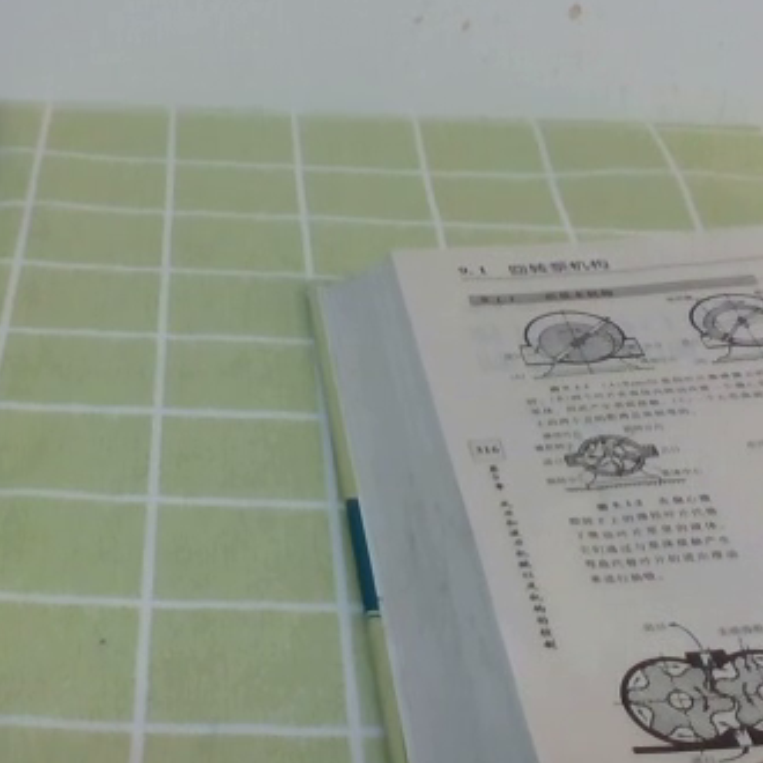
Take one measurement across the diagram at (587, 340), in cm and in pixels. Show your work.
True span ≈ 3.2 cm
Edges: (523, 345), (631, 337)
Apparent span = sqrt((631 - 523)^2 + (345 - 337)^2) = 108 px
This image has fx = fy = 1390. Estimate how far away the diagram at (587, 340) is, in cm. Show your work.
Distance = focal length * true span / apparent span = 1390 * 3.2 / 108 = 41.2 cm
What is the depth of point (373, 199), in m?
0.532
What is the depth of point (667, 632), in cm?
32.2
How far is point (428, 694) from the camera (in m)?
0.317
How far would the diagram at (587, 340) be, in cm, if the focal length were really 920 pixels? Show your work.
Distance = focal length * true span / apparent span = 920 * 3.2 / 108 = 27.3 cm
